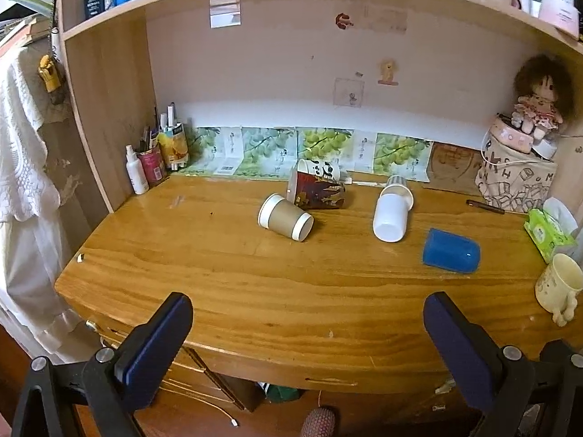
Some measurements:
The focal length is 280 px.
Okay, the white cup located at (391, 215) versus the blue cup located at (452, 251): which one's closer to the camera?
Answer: The nearer one is the blue cup.
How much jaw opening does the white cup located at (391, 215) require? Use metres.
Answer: The white cup located at (391, 215): about 0.064 metres.
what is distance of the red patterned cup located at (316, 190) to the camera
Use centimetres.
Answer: Around 54.9 centimetres.
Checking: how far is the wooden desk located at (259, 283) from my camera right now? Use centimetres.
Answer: It's roughly 43.7 centimetres from the lens.
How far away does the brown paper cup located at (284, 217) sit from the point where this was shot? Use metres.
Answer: 0.490 metres, roughly.
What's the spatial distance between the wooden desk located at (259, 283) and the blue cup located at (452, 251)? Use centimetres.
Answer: roughly 32.9 centimetres
